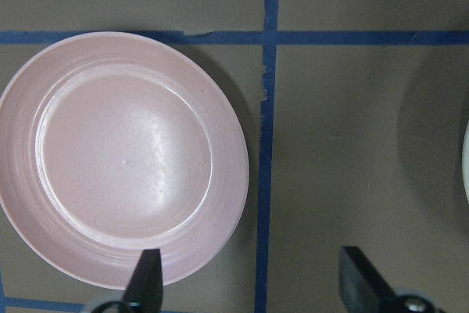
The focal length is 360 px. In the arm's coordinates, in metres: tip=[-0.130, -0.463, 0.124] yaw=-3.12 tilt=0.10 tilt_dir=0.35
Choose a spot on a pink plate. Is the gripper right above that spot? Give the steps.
Pink plate: pixel (119, 160)
Going straight down, the gripper lands at: (253, 179)
Gap right in the image: about -0.110 m
Gap up in the image: about 0.016 m
Image right, in the arm's axes = (cos(yaw), sin(yaw)) = (cos(-3.12), sin(-3.12)) = (-1.000, -0.022)
Image up, in the arm's axes = (-sin(yaw), cos(yaw)) = (0.022, -1.000)
Move = gap right * image right + gap up * image up = -0.110 * (-1.000, -0.022) + 0.016 * (0.022, -1.000) = (0.110, -0.014) m
Target = tip + move = (-0.130, -0.463) + (0.110, -0.014) = (-0.020, -0.477) m
Length of the move = sqrt(0.110^2 + (-0.014)^2) = 0.111 m
Lined up (within 0.02 m)? 0.111 >= 0.02, so no
